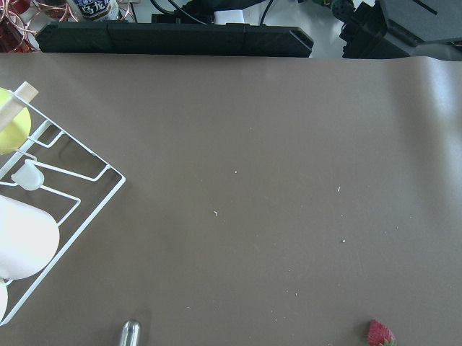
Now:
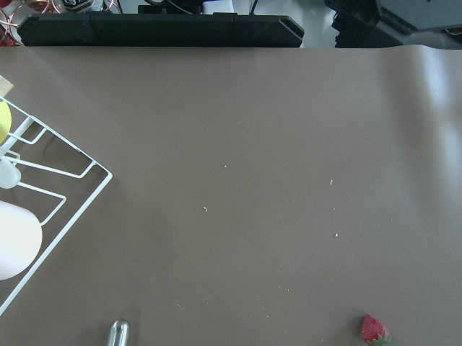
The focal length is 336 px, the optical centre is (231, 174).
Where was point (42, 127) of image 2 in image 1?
[59, 131]
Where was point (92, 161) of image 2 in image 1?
[107, 164]
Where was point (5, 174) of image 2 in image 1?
[28, 176]
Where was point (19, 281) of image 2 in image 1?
[33, 281]
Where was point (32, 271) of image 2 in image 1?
[46, 271]
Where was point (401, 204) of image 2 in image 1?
[407, 211]
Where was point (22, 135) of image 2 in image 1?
[38, 139]
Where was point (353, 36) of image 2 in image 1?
[360, 47]
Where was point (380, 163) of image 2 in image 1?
[387, 171]
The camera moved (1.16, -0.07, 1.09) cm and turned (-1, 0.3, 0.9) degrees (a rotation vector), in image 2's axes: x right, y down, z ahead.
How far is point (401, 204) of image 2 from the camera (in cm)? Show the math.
Same point in image 1: (407, 211)
Lens distortion: small
With the camera's turn undone = (407, 211) rotated by (1, -0.3, -0.9) degrees = (405, 202)
Shift in x = 405 - 401 = 4 px, too small to triangulate
Depth by eye: about 46.4 cm
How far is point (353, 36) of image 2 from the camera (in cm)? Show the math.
Same point in image 1: (360, 47)
Lens distortion: small
With the camera's turn undone = (360, 47) rotated by (1, -0.3, -0.9) degrees = (357, 38)
Shift in x = 357 - 353 = 4 px, too small to triangulate
Depth by eye: about 55.5 cm
